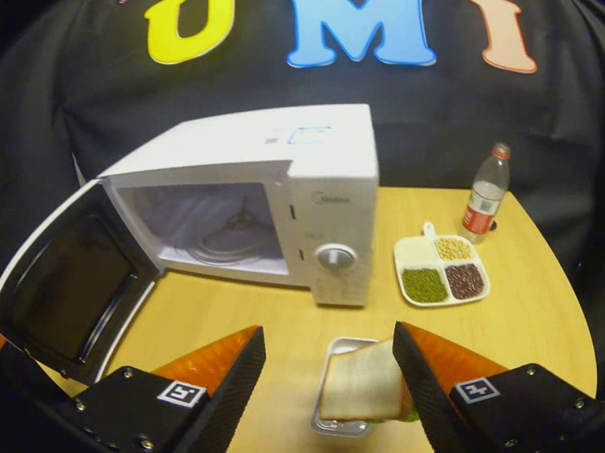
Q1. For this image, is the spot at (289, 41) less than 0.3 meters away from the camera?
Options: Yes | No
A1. No

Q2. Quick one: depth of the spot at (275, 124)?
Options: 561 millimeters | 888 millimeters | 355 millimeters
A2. 355 millimeters

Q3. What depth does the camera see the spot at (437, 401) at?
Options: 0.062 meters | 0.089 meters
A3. 0.062 meters

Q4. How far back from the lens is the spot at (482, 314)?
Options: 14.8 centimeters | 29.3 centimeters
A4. 29.3 centimeters

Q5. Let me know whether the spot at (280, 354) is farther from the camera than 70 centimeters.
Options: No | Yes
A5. No

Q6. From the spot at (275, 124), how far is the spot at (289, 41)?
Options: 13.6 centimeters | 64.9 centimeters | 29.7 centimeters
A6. 29.7 centimeters

